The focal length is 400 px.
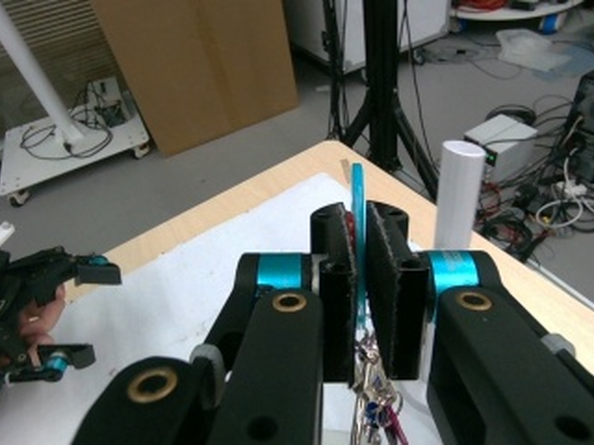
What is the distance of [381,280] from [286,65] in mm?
1988

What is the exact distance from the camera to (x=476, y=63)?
7.022ft

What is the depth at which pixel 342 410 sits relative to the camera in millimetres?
365

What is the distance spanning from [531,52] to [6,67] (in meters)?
2.78

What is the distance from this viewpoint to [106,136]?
6.545 ft

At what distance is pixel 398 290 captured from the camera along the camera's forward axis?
3.16 inches

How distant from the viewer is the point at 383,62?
1.28 metres

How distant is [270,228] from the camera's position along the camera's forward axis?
1.812 feet

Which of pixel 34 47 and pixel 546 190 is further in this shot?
pixel 34 47

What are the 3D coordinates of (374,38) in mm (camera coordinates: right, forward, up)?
(240, 1242, 575)

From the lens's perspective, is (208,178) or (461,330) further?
(208,178)

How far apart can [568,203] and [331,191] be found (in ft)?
3.67

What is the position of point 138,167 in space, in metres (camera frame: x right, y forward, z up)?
(-0.739, 1.912, 0.256)

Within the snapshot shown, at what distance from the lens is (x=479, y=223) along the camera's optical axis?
130.4 centimetres

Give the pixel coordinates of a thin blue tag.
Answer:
(357,199)

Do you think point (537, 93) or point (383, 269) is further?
point (537, 93)

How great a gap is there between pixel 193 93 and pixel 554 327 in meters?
1.72

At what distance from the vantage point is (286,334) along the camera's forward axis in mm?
63
